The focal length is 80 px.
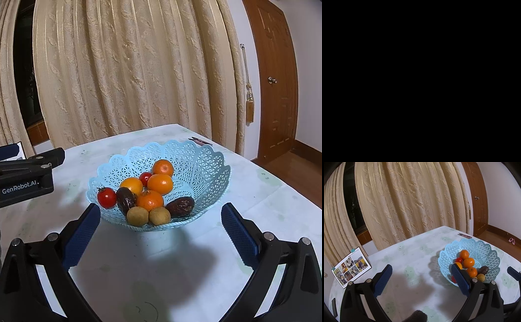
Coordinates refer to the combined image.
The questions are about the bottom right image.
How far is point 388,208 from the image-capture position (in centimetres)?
49.9

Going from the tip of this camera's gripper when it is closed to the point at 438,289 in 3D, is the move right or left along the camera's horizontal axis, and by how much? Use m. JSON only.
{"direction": "right", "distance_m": 0.050}

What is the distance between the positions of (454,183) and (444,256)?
2.857 feet

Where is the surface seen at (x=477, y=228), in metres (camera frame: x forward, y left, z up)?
(1.362, -1.278, 0.350)

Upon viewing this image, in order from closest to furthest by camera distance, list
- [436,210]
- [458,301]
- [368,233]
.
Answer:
[458,301] → [368,233] → [436,210]

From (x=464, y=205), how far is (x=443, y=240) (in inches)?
28.65

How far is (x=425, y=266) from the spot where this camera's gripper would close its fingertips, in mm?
168

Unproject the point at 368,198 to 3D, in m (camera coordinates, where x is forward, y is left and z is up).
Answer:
(0.451, 0.464, 0.394)

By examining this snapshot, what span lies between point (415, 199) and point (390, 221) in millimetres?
291

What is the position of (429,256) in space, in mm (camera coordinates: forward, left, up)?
(331, -35, -60)

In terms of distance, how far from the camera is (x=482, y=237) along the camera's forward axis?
1444 mm

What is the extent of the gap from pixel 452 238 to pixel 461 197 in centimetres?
67.6

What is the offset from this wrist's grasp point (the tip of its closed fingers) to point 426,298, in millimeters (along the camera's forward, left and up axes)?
(44, -13, -124)

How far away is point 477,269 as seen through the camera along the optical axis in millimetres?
197

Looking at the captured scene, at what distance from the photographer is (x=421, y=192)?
25.14 inches

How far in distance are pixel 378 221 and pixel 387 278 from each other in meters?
0.642

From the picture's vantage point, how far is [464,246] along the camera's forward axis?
278mm

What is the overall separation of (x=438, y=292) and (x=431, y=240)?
311 mm

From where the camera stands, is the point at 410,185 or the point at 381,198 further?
the point at 410,185

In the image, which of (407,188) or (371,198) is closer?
(371,198)

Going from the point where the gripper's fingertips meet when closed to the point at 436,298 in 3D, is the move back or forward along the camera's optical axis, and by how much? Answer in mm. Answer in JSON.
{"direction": "forward", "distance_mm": 37}

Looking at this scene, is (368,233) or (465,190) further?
(465,190)

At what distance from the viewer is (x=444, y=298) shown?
16.1cm

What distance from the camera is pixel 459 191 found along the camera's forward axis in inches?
26.23

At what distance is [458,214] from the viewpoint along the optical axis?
805 millimetres

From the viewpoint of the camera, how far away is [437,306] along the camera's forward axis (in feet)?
0.479

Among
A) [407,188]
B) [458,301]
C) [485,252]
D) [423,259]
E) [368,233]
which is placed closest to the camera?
[458,301]
